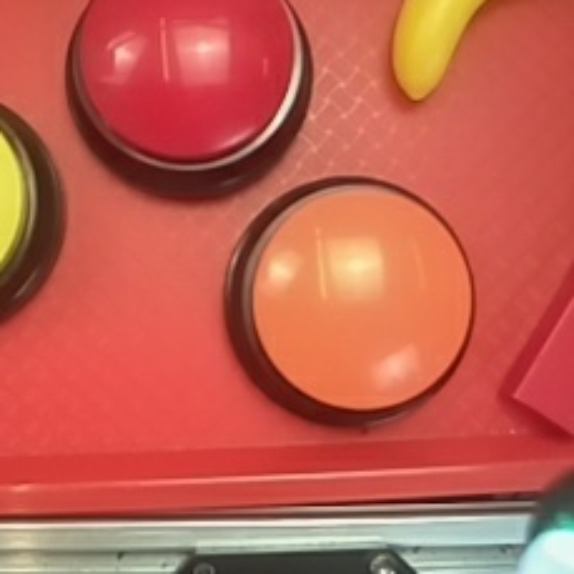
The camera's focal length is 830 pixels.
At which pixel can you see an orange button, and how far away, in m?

(354, 292), 0.275 metres

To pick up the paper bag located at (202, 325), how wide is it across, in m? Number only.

Not in frame

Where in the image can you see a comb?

Not visible

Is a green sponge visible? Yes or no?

No

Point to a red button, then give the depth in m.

(191, 63), 0.278 metres

